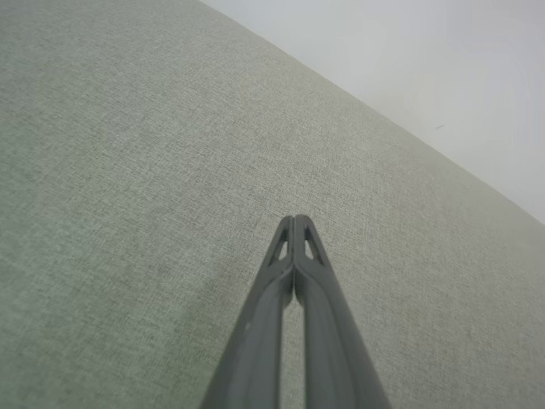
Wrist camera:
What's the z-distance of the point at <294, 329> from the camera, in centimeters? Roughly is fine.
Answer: 15
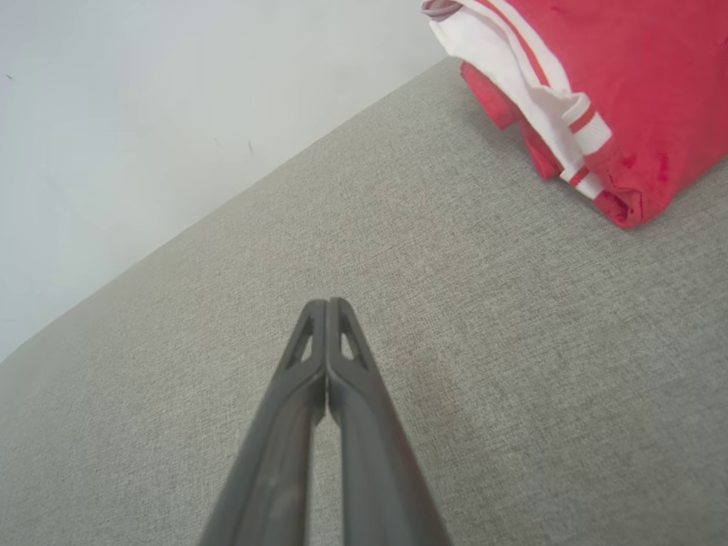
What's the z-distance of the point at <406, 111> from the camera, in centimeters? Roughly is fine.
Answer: 33
